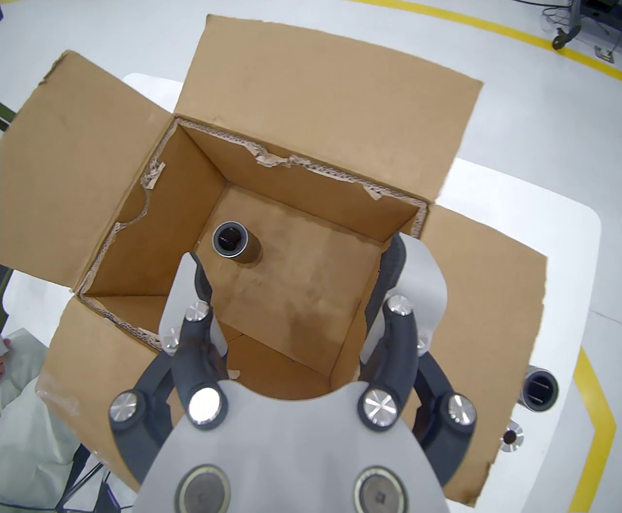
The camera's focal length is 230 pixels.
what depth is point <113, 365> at 0.213 meters
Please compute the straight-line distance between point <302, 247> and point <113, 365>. 0.267 meters
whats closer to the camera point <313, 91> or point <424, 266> Point <424, 266>
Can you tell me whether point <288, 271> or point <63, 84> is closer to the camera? Point <63, 84>
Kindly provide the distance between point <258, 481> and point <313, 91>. 0.274 meters
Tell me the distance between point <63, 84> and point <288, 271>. 0.338 meters
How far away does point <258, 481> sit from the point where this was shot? 0.045 meters
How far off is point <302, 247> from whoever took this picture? 0.373 meters
